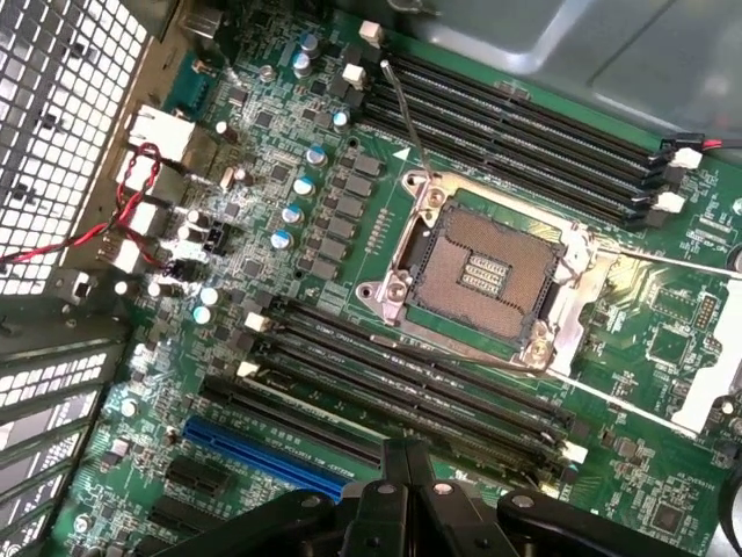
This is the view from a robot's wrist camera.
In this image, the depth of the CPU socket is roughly 8.3 inches.
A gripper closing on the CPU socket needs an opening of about 2.3 inches.
